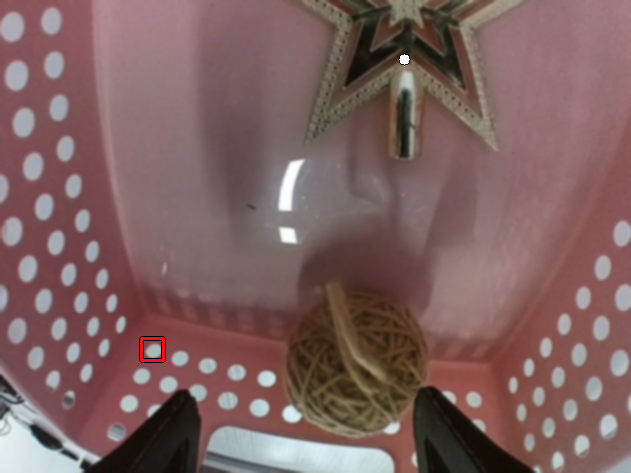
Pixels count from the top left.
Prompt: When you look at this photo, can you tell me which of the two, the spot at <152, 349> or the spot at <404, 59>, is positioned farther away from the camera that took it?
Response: spot at <152, 349>

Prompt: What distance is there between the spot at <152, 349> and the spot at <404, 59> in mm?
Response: 165

